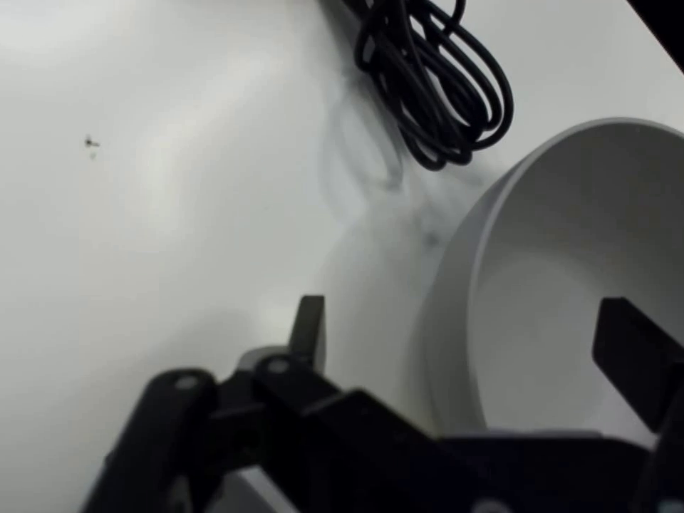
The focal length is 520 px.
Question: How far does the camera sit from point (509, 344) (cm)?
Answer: ~23.7 centimetres

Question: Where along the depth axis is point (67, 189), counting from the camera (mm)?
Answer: ~189 millimetres

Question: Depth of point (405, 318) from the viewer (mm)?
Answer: ~224 millimetres

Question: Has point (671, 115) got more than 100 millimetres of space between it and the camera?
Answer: yes

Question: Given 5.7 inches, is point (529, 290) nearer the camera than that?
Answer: no

